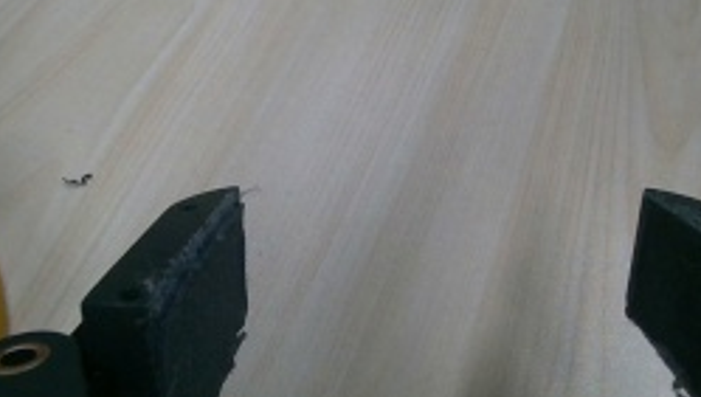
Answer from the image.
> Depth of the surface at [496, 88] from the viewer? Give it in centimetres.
18.1 centimeters
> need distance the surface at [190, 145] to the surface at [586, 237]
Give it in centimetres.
11.4 centimeters
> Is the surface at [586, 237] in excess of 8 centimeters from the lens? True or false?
True
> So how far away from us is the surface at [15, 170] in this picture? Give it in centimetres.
18.4 centimeters
